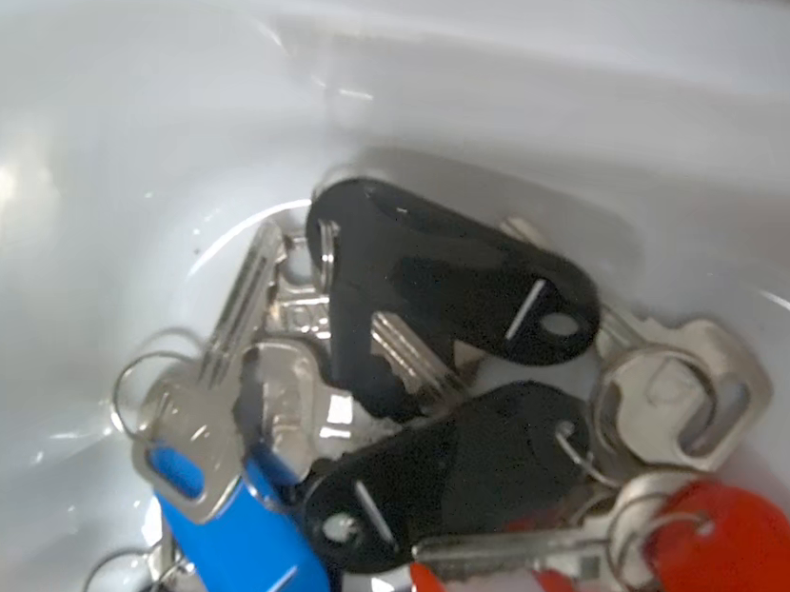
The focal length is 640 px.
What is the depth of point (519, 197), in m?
0.11
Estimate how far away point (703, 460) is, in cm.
11.0
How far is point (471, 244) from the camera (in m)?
0.10
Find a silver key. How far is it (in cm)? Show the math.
Pixel: (318, 425)
Opposite edges: (269, 451), (329, 384)
Span in the image = √((329 − 269)² + (451 − 384)²) = 90 px
Real span ≈ 1.6 cm
Depth = focal length × real span / span in the image = 640 × 1.6 / 90 = 11.4 cm
